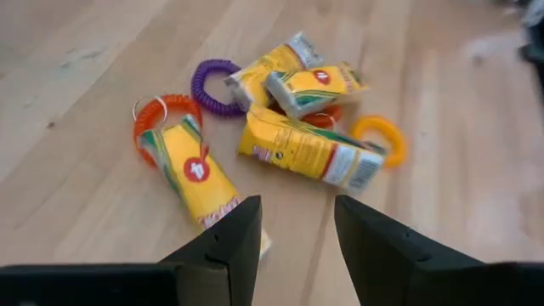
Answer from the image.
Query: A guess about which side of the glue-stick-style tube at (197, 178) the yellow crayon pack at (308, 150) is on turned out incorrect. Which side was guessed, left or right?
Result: left
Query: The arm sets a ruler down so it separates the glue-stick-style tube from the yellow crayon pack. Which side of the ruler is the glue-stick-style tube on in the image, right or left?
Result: left
